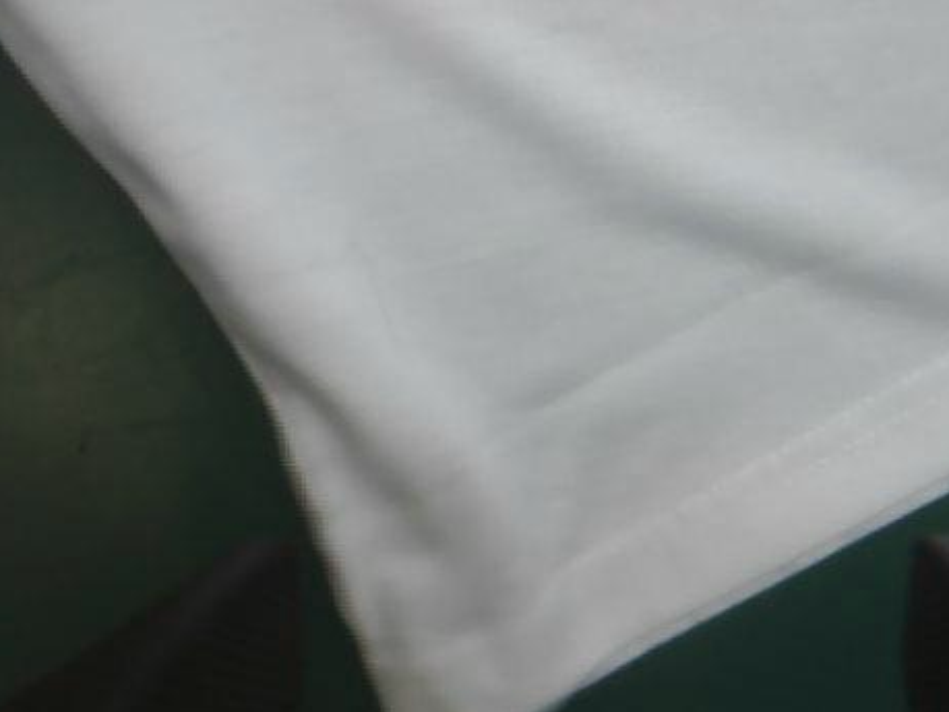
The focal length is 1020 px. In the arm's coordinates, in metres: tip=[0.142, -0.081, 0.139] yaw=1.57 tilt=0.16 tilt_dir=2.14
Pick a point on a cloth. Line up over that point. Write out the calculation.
Cloth: pixel (606, 340)
Where the gripper would land: (555, 414)
Error right in the picture ≈ 0.010 m
Error up in the picture ≈ 0.014 m
Picture right, in the arm's axes = (cos(yaw), sin(yaw)) = (cos(1.57), sin(1.57)) = (0.001, 1.000)
Picture up, in the arm's axes = (-sin(yaw), cos(yaw)) = (-1.000, 0.001)
Move = error right * picture right + error up * picture up = 0.010 * (0.001, 1.000) + 0.014 * (-1.000, 0.001) = (-0.014, 0.010) m
New position = tip + move = (0.142, -0.081) + (-0.014, 0.010) = (0.128, -0.071) m
Length of the move = sqrt((-0.014)^2 + 0.010^2) = 0.017 m
Lined up to begin with (within 0.02 m)? 0.017 < 0.02, so yes
